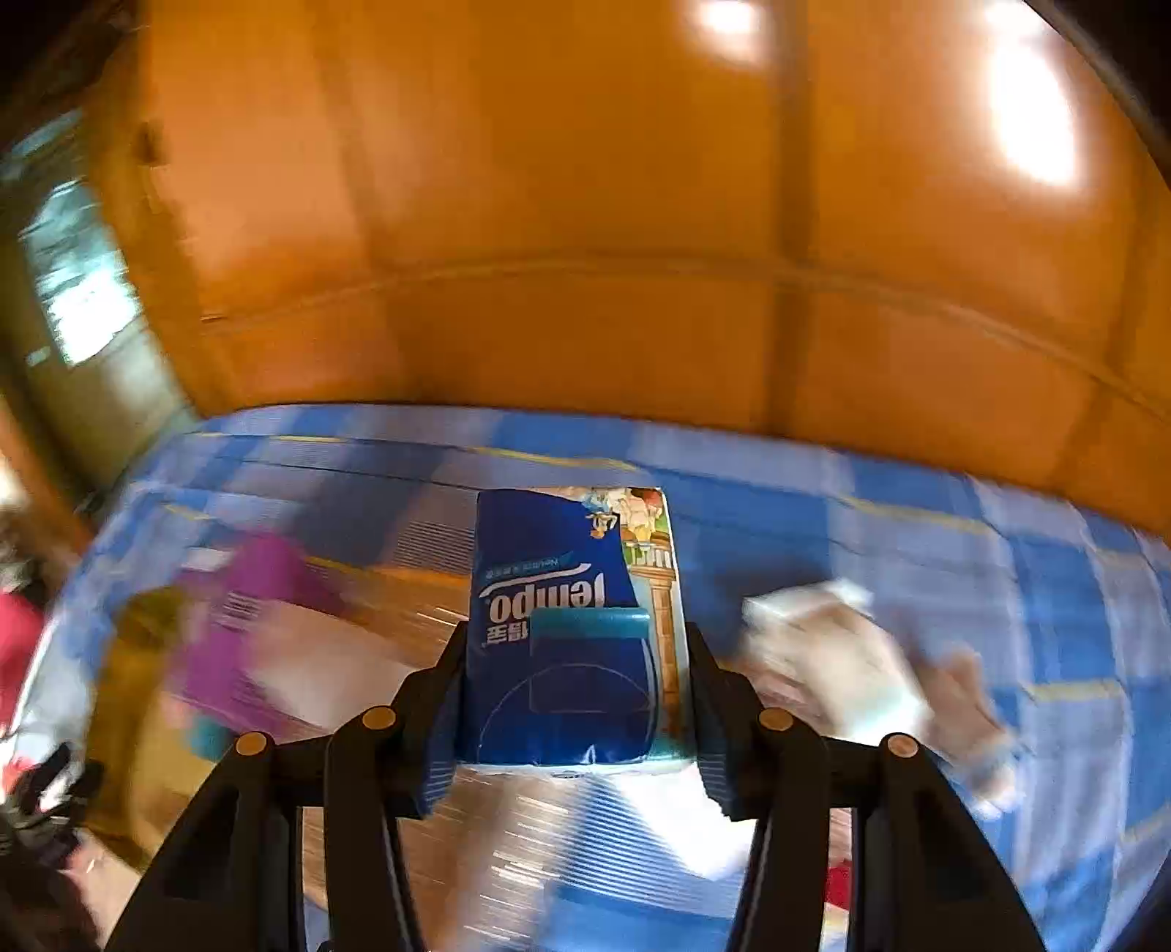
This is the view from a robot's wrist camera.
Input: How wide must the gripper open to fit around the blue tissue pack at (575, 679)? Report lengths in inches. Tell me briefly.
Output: The real width of the blue tissue pack at (575, 679) is roughly 2.0in.
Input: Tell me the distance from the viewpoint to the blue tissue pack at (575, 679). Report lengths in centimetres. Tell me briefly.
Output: The blue tissue pack at (575, 679) sits 9.2cm from the camera.
